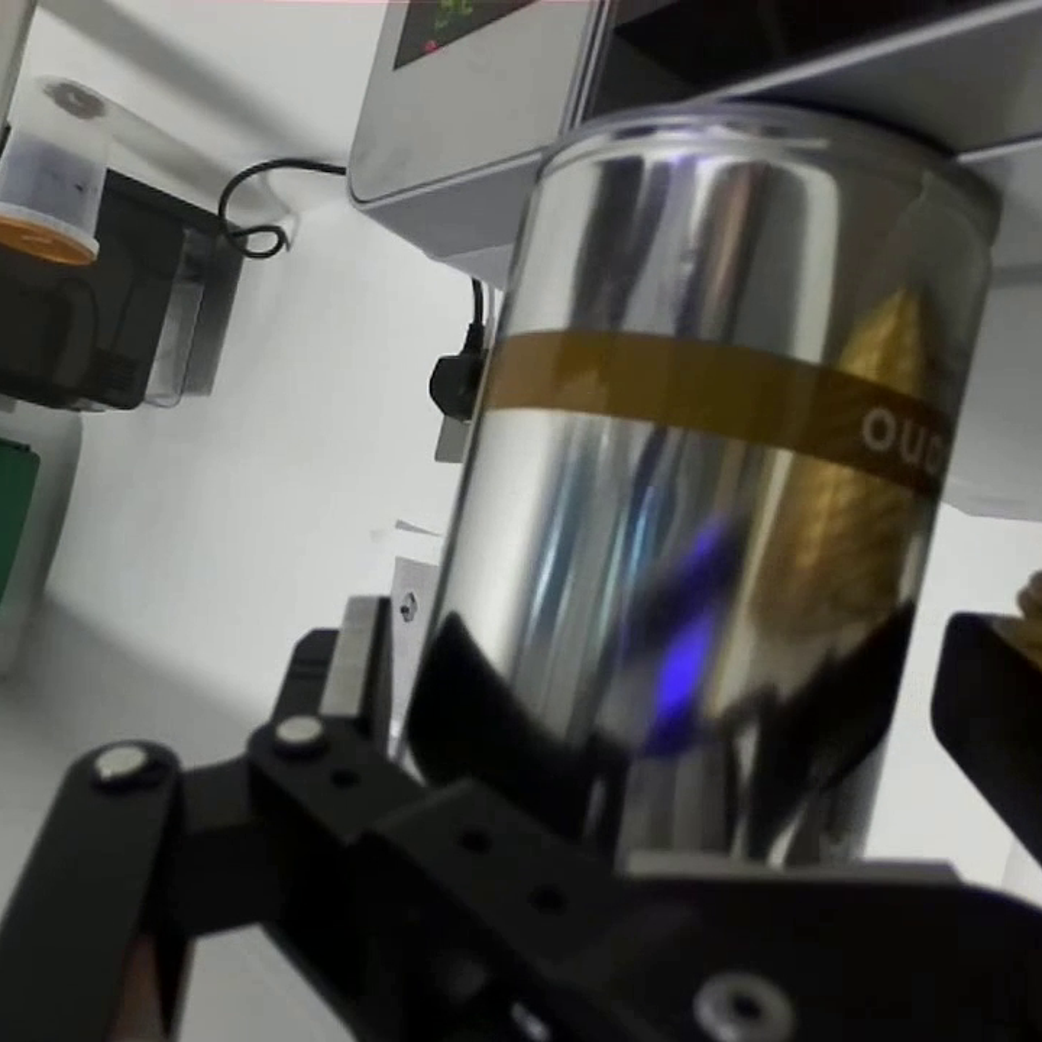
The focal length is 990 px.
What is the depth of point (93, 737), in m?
1.238
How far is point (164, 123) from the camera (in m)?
0.899
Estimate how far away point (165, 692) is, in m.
1.083
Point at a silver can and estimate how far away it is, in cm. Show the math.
Location: (721, 395)
Opposite edges: (475, 434), (928, 537)
Size in the image = √((928 − 475)² + (537 − 434)²) = 465 px
Real size ≈ 6.6 cm
Distance = focal length × real size ÷ size in the image = 990 × 6.6 ÷ 465 = 14.1 cm
